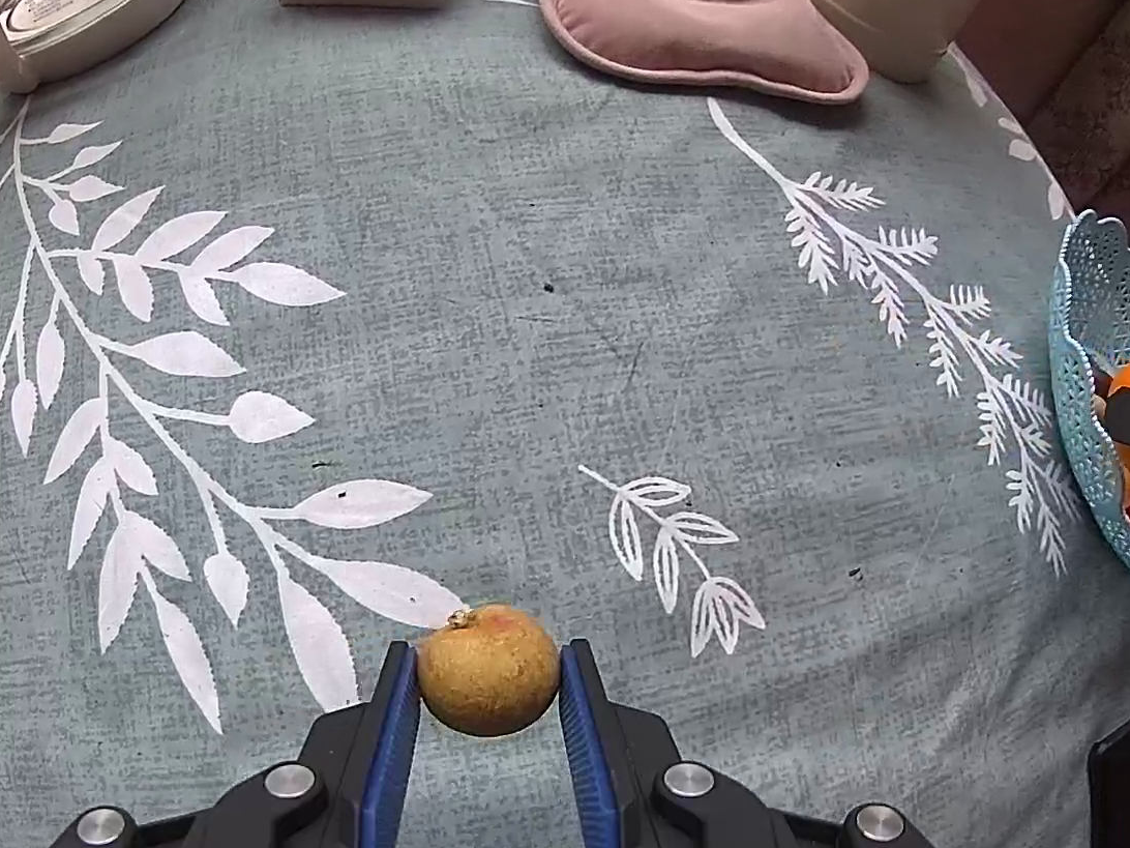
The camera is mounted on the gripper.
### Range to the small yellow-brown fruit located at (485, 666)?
107 mm

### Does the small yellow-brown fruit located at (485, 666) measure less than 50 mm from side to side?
Yes

